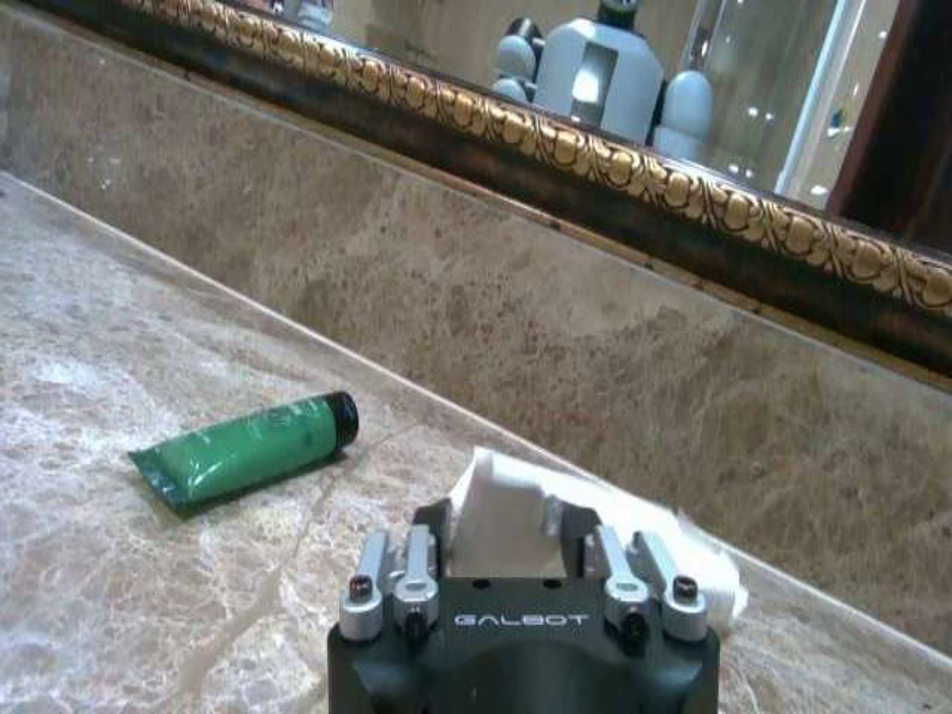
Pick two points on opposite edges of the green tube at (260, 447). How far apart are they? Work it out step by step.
Physical size ≈ 10.3 cm
Edges: (150, 486), (358, 413)
Apparent size = √((358 - 150)² + (486 - 413)²) = 220 px
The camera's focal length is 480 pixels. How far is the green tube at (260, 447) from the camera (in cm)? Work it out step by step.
Distance from the camera = focal length · physical size / apparent size = 480 · 10.3 / 220 = 22.5 cm
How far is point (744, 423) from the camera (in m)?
0.329
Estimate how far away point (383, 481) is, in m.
0.279
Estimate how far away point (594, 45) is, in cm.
97.1
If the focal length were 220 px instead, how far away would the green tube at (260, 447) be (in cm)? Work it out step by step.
Distance from the camera = focal length · physical size / apparent size = 220 · 10.3 / 220 = 10.3 cm
